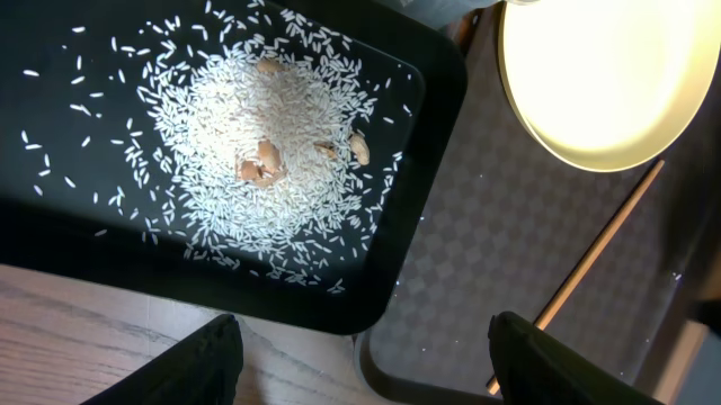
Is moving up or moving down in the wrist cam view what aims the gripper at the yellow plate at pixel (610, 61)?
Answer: up
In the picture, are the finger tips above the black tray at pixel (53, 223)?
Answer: no
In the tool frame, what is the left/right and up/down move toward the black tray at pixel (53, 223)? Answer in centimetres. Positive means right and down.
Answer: (-18.1, 3.2)
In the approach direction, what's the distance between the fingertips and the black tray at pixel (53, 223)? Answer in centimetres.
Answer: 11.4
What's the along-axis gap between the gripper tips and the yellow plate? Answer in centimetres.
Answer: 22.5
